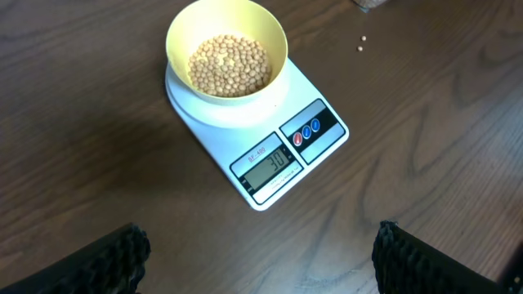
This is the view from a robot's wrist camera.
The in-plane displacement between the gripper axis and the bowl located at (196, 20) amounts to 7.1 cm to the left and 7.0 cm up.
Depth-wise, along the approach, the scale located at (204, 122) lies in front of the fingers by 20.3 cm.
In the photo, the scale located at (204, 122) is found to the left of the gripper.
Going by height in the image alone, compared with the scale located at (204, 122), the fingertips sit lower.
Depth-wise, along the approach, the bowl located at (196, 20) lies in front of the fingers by 23.8 cm.
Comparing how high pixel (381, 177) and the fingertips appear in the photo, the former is higher.
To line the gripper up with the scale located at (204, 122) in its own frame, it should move 6.5 cm to the left and 3.2 cm down.
